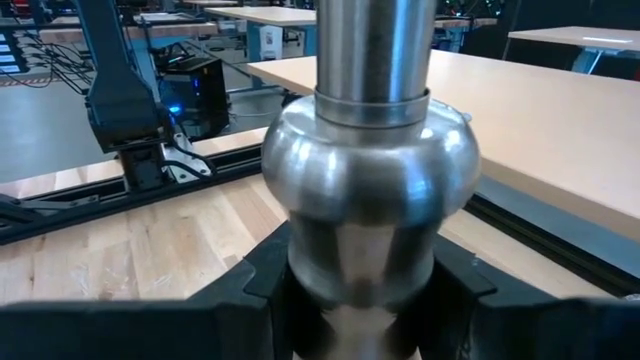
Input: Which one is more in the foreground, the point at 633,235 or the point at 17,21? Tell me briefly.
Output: The nearer one is the point at 633,235.
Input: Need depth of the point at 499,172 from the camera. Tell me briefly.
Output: 41.8 cm from the camera.
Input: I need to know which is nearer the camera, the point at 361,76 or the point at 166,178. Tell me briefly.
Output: The point at 361,76 is in front.
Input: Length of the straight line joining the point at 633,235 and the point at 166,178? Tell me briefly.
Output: Somewhere around 57.1 cm.
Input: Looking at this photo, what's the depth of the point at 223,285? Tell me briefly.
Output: Maybe 6.3 cm.
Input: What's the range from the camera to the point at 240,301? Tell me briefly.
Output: It's roughly 5.7 cm from the lens.
